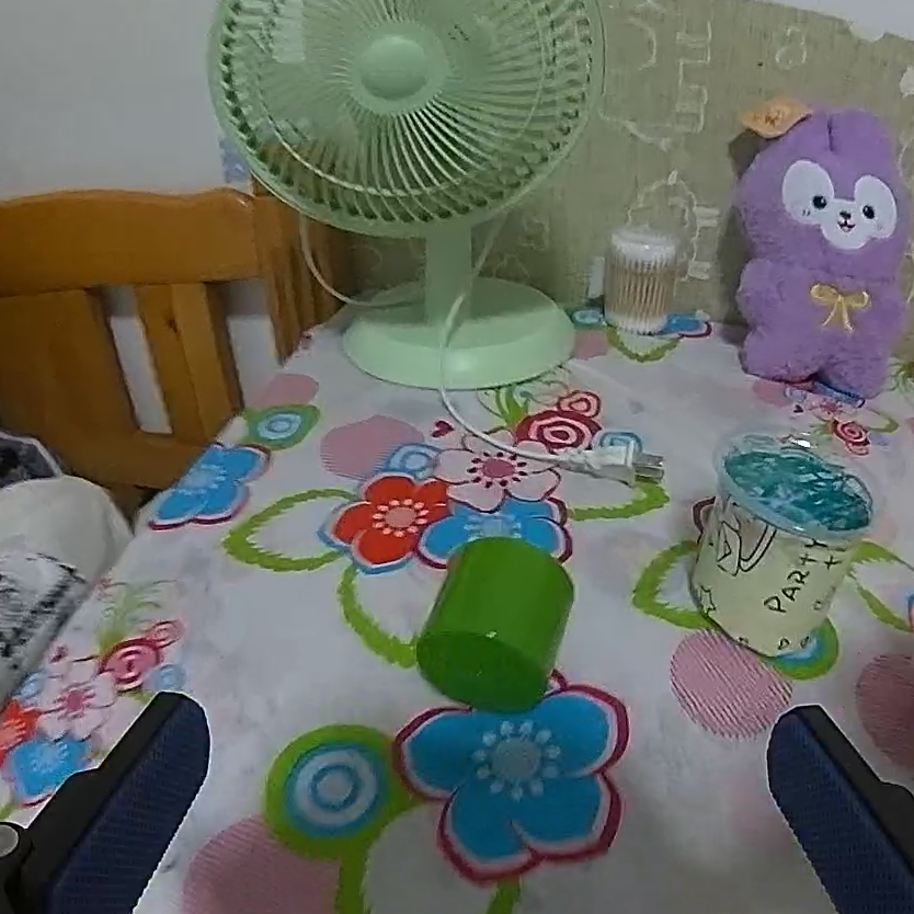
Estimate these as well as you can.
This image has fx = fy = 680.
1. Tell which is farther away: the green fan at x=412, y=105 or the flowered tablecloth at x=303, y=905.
For the green fan at x=412, y=105 versus the flowered tablecloth at x=303, y=905, the deeper object is the green fan.
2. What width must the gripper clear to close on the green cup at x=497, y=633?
The width of the green cup at x=497, y=633 is 4.7 centimetres.
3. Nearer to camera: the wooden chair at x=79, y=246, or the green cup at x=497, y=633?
For the wooden chair at x=79, y=246 versus the green cup at x=497, y=633, closer to the camera is the green cup.
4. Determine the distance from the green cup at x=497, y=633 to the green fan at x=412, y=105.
From the green cup at x=497, y=633 to the green fan at x=412, y=105 it is 26.1 centimetres.
